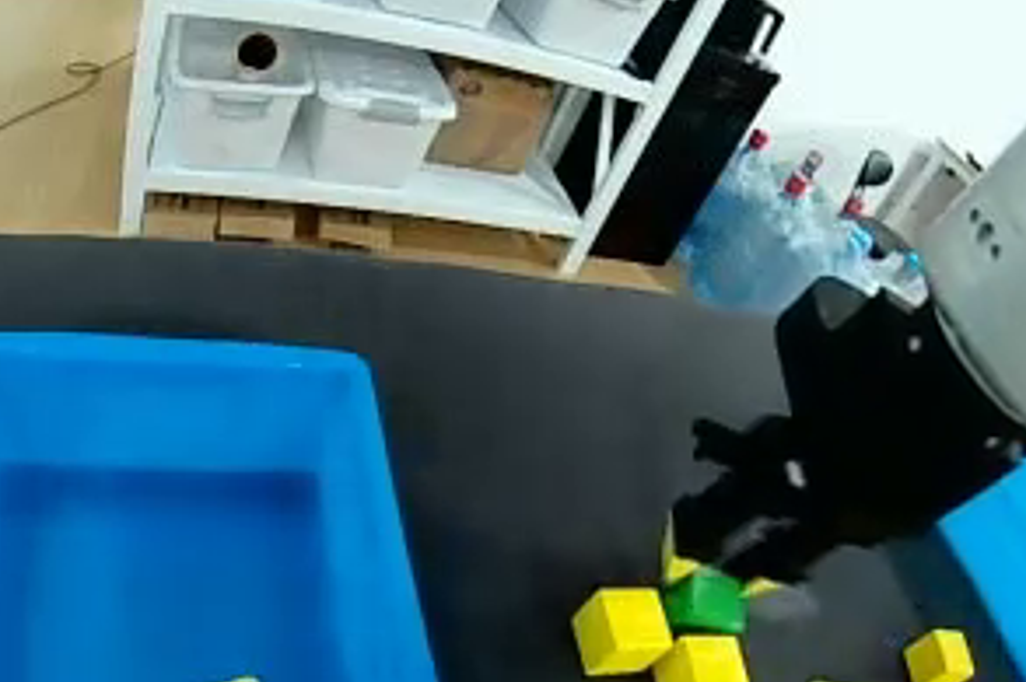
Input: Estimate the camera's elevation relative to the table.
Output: 11.0 inches
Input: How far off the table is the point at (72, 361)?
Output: 2.7 inches
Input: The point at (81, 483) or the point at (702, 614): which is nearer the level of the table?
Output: the point at (81, 483)
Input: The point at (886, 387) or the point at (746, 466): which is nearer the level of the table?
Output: the point at (746, 466)
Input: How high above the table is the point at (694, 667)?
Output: 1.1 inches
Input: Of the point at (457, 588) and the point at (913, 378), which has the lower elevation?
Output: the point at (457, 588)
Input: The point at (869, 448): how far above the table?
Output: 5.9 inches
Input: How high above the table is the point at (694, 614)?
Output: 1.0 inches
